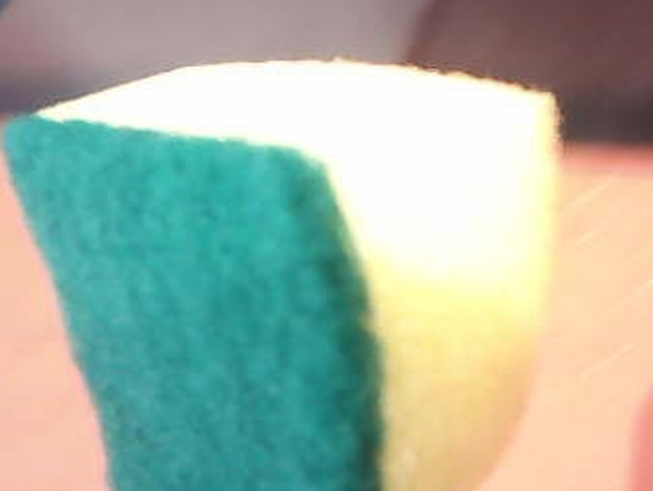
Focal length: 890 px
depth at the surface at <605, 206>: 40.3 centimeters
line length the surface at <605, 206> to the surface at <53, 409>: 27.7 centimeters
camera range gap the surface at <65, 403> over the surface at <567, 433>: 10.6 centimeters
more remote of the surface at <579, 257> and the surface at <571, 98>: The surface at <571, 98>
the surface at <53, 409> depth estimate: 44.9 centimeters
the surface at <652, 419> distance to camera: 33.3 centimeters
